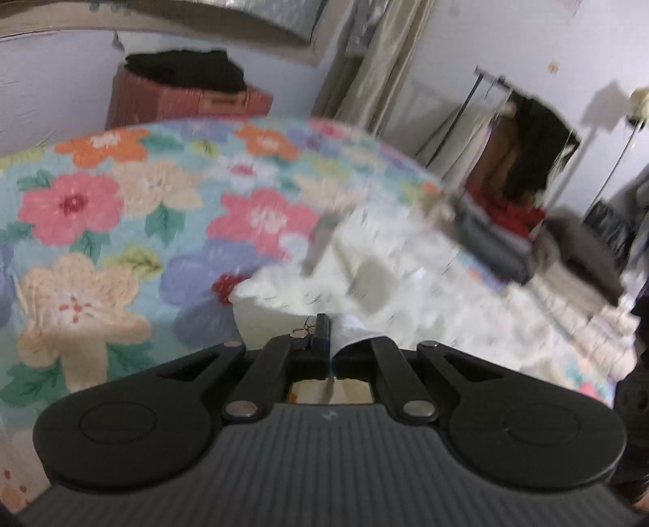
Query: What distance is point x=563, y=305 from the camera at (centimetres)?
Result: roughly 59.3 centimetres
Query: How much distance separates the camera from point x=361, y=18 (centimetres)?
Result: roughly 113.6 centimetres
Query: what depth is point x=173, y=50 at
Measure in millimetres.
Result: roughly 647 millimetres
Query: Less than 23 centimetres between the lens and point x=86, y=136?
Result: nope
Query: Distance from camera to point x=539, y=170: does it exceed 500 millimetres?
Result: yep
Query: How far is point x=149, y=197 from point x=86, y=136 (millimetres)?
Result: roughly 235 millimetres
